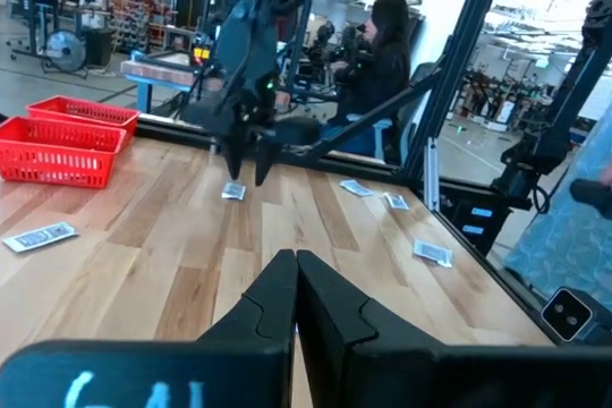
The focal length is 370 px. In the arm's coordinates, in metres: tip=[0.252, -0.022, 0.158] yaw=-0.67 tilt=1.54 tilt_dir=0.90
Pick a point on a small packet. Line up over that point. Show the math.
Small packet: at (35, 238)
Spot straight below the gripper: below the image
Offset right in the image ≈ -0.225 m
Offset up in the image ≈ 0.243 m
Image right, in the arm's axes = (cos(yaw), sin(yaw)) = (cos(-0.67), sin(-0.67)) = (0.784, -0.621)
Image up, in the arm's axes = (-sin(yaw), cos(yaw)) = (0.621, 0.784)
Move = offset right × image right + offset up × image up = -0.225 × (0.784, -0.621) + 0.243 × (0.621, 0.784) = (-0.025, 0.330) m
Target = tip + move = (0.252, -0.022) + (-0.025, 0.330) = (0.227, 0.308) m
Length of the move = √((-0.025)² + 0.330²) = 0.331 m
Lined up already (within 0.02 m)? 0.331 ≥ 0.02, so no
